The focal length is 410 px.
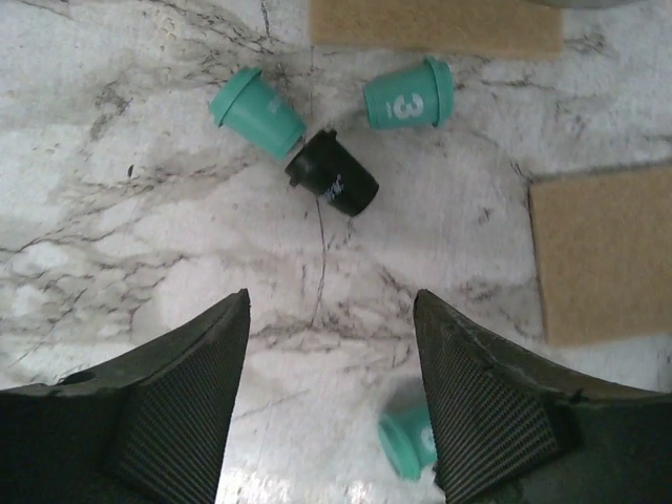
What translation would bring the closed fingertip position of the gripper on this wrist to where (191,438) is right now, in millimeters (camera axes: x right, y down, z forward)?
(-27, 22, -59)

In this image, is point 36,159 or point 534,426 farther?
point 36,159

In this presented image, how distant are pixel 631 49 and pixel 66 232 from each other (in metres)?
0.350

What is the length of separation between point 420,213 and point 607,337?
0.138 m

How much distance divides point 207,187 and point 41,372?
0.133 m

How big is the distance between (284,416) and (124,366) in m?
0.169

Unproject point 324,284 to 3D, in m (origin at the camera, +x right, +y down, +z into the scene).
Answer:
(-0.008, 0.017, 0.235)

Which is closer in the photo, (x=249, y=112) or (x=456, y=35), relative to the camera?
(x=249, y=112)

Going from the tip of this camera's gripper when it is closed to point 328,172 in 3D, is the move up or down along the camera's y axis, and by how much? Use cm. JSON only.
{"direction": "up", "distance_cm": 5.8}

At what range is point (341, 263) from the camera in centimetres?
23.6

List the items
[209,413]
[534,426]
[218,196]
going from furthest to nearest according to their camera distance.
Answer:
1. [218,196]
2. [209,413]
3. [534,426]

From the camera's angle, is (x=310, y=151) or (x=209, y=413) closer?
(x=209, y=413)

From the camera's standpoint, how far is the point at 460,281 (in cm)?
24.4

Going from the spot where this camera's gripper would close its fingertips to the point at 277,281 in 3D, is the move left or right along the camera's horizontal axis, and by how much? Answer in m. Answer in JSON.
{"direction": "left", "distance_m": 0.028}

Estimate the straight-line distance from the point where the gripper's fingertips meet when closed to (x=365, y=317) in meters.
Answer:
0.093

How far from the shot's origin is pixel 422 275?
0.792ft

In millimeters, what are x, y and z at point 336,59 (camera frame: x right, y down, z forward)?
(-1, -111, 235)

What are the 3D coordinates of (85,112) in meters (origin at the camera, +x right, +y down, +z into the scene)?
(-0.137, -0.076, 0.221)

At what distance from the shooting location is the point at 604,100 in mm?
252

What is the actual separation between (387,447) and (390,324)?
0.220 feet

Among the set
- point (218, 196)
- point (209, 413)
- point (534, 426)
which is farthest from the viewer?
point (218, 196)

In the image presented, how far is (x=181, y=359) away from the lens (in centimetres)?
8.5

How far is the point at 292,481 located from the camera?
0.234m

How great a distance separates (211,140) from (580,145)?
0.722ft

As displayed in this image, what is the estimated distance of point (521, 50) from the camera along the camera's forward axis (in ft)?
0.784

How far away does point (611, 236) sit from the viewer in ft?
0.809

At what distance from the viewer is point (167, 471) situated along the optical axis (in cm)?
7.7
